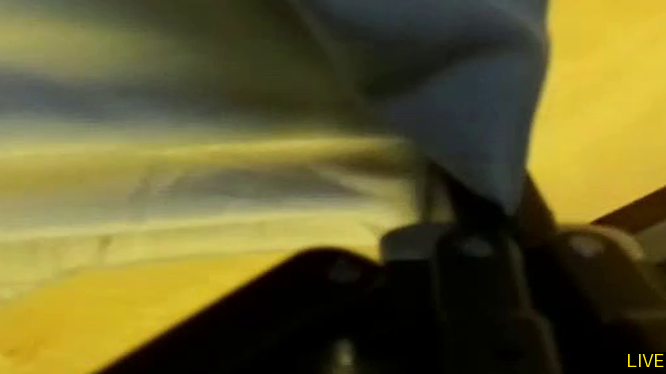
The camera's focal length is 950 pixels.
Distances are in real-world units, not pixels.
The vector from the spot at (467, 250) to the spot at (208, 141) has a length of 0.12 metres.
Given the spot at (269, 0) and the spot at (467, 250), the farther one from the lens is the spot at (269, 0).
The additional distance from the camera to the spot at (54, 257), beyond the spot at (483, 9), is 0.14 metres.
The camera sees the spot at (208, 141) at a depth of 0.23 metres.
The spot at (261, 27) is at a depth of 0.21 metres.
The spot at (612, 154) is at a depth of 0.32 metres.
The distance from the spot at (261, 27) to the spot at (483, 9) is 0.07 metres.
